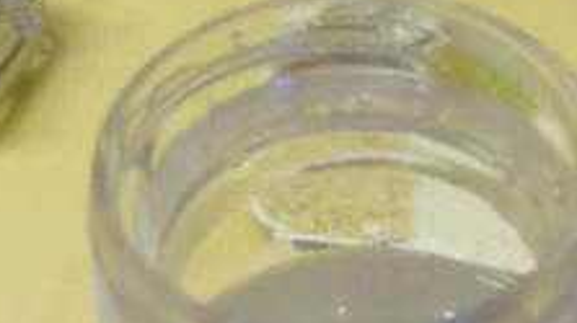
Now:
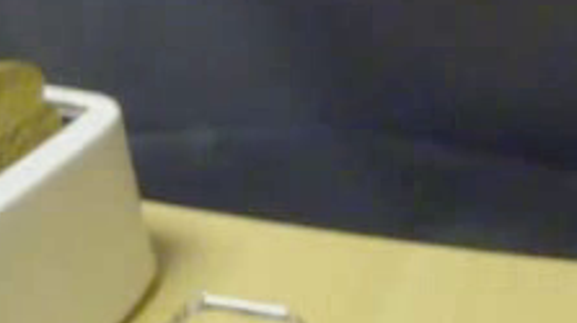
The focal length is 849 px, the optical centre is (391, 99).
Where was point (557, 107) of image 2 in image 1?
out of view
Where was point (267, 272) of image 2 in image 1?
out of view
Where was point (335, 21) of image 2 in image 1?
out of view
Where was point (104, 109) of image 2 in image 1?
out of view
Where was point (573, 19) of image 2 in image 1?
out of view
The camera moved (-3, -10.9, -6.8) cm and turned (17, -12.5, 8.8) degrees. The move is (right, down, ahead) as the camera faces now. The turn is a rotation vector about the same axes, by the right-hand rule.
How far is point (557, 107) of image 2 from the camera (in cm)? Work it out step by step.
Same point in image 1: out of view, so can't triangulate
Depth ≈ 72.4 cm
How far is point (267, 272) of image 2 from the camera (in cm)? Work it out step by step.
Same point in image 1: out of view, so can't triangulate
Depth ≈ 60.4 cm
